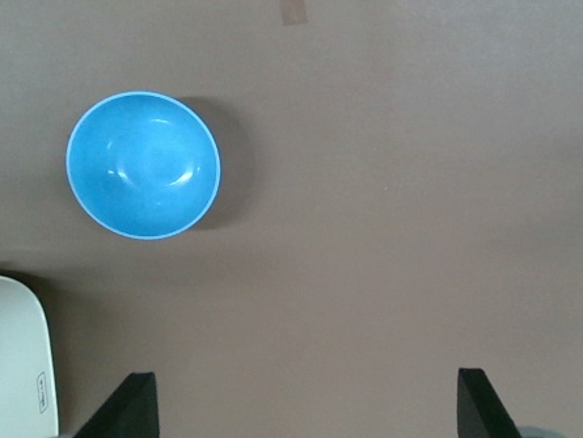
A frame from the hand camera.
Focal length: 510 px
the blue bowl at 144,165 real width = 13 cm
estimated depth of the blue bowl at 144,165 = 50 cm
